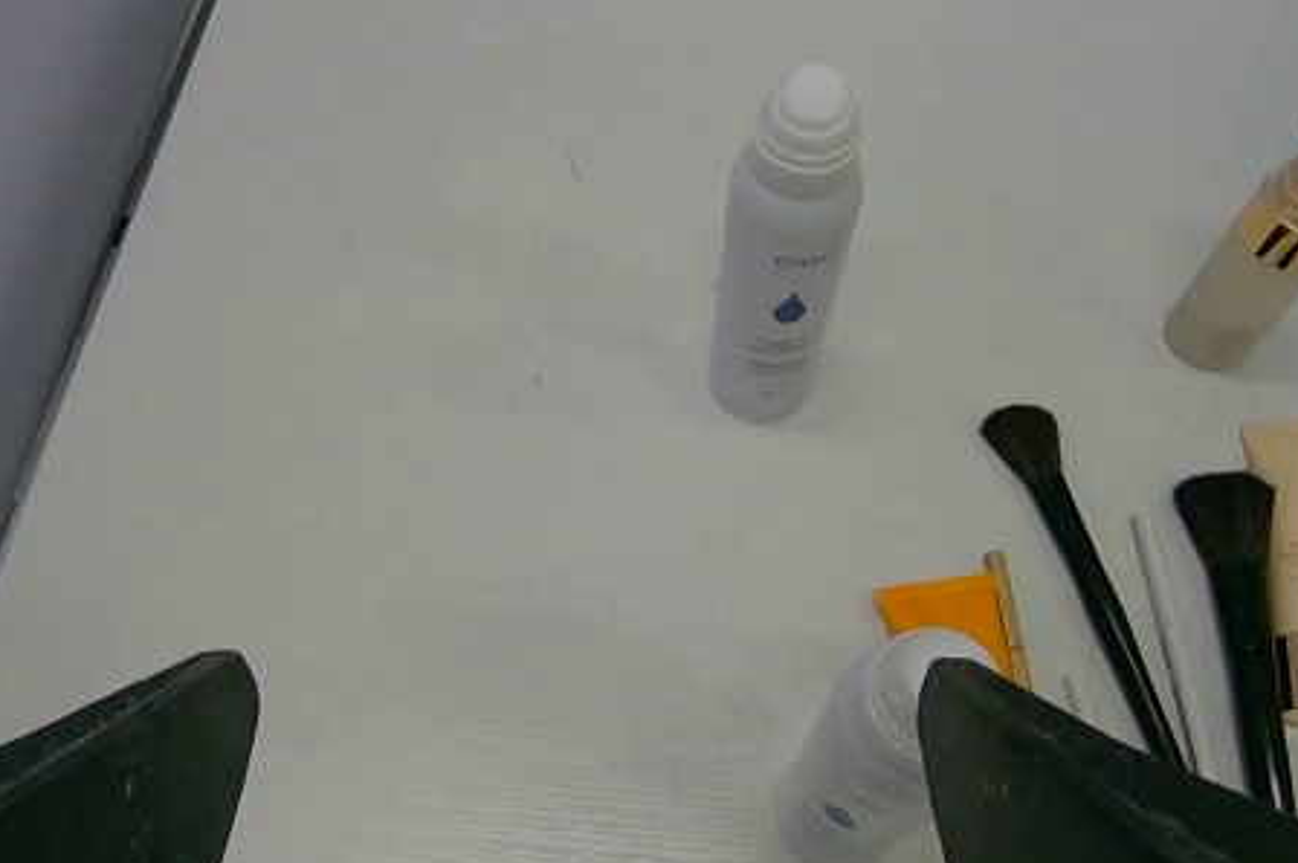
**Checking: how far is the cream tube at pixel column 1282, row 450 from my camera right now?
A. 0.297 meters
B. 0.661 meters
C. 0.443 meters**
C.

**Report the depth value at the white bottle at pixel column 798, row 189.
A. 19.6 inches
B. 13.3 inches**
B.

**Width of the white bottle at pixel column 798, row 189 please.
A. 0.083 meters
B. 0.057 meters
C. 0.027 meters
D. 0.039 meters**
D.

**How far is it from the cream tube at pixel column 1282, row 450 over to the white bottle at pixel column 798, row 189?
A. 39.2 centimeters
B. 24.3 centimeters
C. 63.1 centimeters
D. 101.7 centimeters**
B.

